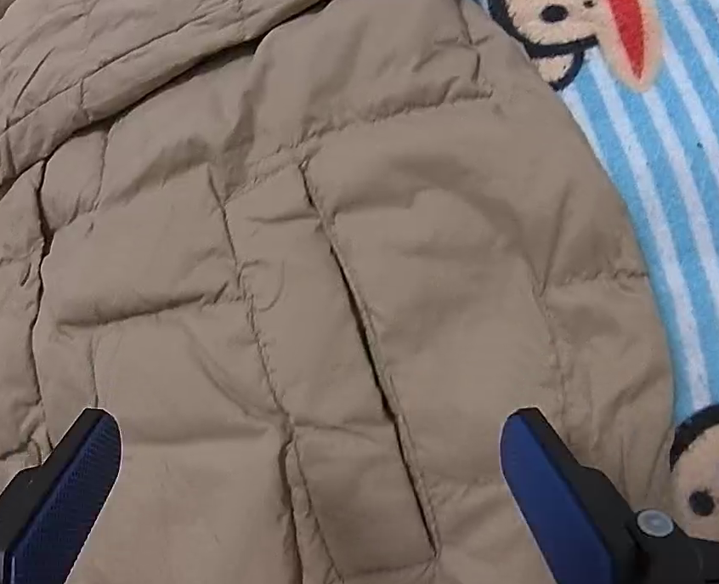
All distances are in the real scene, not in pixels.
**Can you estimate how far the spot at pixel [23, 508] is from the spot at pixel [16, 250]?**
About 26.5 cm.

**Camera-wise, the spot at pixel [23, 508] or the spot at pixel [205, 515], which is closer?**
The spot at pixel [23, 508] is nearer.

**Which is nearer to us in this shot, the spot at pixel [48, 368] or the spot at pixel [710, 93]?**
Going with the spot at pixel [710, 93].

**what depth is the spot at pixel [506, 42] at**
15.9 cm, roughly.

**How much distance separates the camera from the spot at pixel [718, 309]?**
The camera is 14.9 cm from the spot at pixel [718, 309].

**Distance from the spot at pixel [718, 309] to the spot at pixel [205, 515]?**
My estimate is 20.1 cm.

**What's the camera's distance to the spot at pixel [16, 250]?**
It's roughly 27.3 cm from the lens.

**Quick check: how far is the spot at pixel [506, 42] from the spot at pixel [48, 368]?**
That's roughly 26.3 cm.

